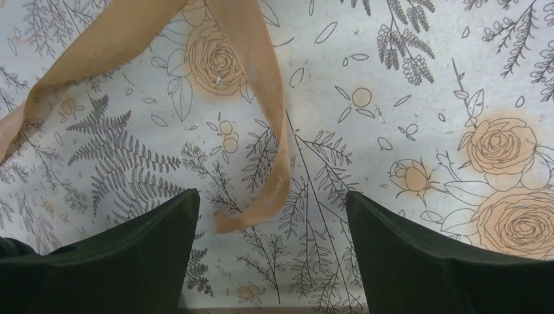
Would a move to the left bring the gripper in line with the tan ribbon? Yes.
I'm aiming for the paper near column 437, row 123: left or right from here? Right.
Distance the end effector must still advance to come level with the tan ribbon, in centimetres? About 7.5 centimeters.
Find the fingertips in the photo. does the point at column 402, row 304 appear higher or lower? Lower.
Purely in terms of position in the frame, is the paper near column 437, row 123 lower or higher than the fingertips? Higher.
